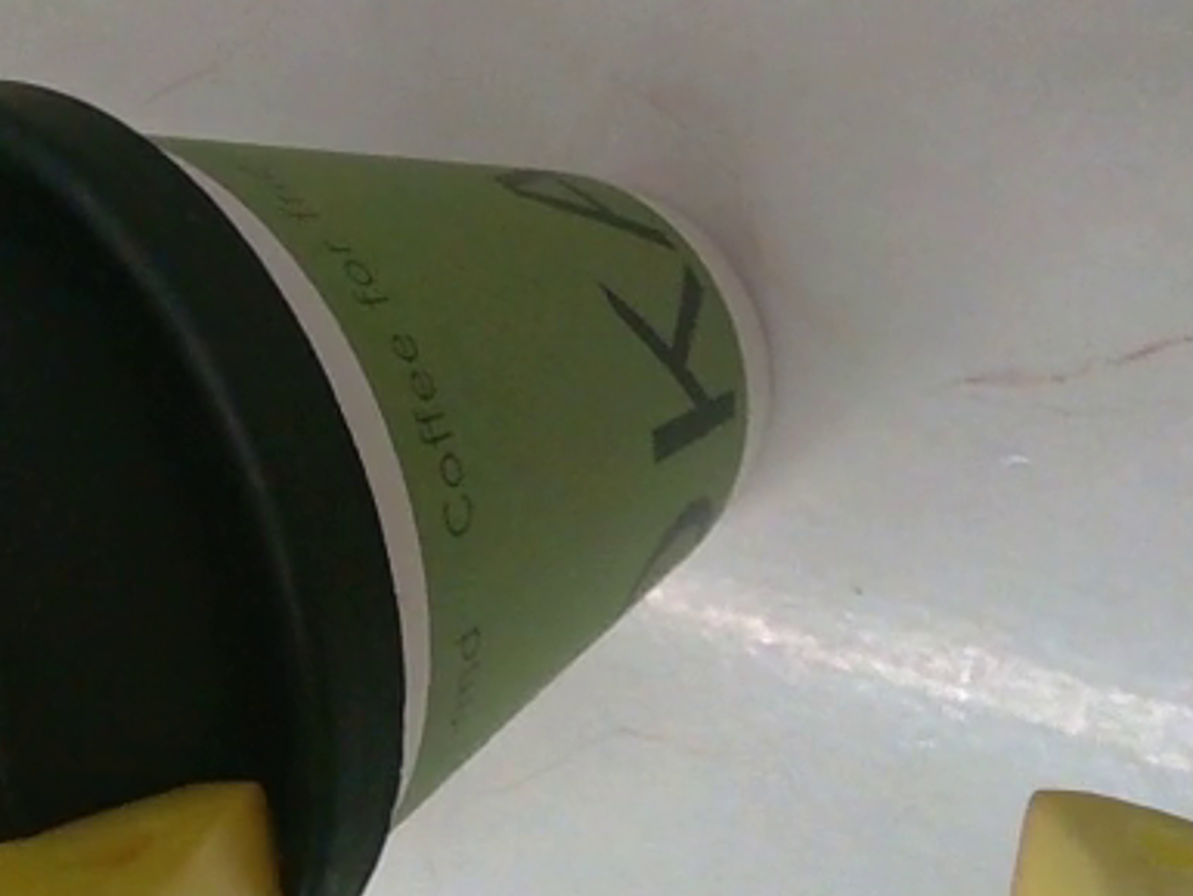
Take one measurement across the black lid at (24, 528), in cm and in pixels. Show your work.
True size ≈ 5.4 cm
Opposite edges: (24, 88), (24, 832)
Size in the image = 832 - 88 = 744 px
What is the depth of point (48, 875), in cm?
7.5
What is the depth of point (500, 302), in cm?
11.8
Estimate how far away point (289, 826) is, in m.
0.09
